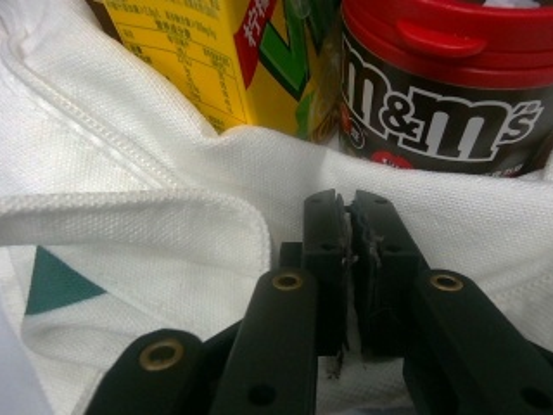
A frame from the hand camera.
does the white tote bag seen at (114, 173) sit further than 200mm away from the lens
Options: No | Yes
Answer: No
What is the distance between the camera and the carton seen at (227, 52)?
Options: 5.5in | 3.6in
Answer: 3.6in
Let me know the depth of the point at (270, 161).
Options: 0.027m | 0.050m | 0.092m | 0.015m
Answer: 0.092m
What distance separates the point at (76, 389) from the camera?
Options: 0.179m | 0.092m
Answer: 0.092m
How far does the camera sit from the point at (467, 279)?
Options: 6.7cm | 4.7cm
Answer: 6.7cm
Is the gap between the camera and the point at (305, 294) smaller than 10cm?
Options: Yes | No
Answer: Yes
